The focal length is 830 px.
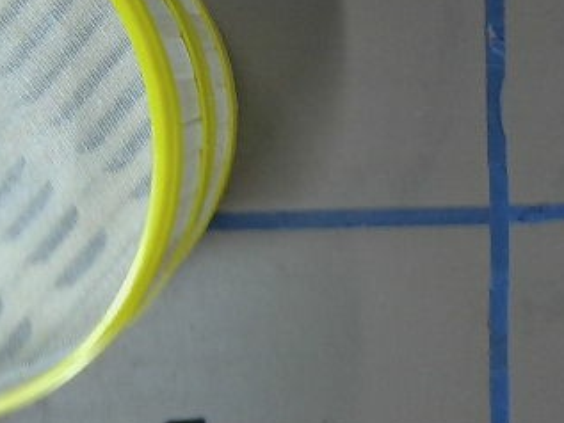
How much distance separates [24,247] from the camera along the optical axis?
0.357 meters

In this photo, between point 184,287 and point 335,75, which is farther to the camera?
point 184,287

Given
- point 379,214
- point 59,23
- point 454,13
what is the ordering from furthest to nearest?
point 379,214 > point 454,13 > point 59,23

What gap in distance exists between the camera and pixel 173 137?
307 millimetres

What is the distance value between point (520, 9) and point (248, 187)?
16.5cm

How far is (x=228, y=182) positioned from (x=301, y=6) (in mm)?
97

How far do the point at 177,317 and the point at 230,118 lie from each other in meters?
0.114

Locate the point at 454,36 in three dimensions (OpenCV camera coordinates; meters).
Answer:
(0.086, -0.088, 0.403)

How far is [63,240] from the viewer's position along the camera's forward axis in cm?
35.4

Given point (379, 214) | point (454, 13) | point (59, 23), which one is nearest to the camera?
point (59, 23)

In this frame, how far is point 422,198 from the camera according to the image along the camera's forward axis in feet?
1.388

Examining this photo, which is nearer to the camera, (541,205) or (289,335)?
(541,205)

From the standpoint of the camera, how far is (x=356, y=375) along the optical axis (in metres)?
0.447

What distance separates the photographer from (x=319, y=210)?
43.1 centimetres

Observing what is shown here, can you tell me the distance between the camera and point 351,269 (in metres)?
0.435

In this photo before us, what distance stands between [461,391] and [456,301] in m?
0.050

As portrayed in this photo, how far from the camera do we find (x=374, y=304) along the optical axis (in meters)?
0.438

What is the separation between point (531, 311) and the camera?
1.407 feet

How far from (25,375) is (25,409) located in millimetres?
151

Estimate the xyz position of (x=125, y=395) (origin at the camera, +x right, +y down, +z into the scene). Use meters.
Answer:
(-0.081, 0.097, 0.465)

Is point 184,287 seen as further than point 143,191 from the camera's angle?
Yes

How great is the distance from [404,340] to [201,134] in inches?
6.68

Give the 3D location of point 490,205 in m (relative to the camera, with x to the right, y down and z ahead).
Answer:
(0.107, -0.003, 0.420)
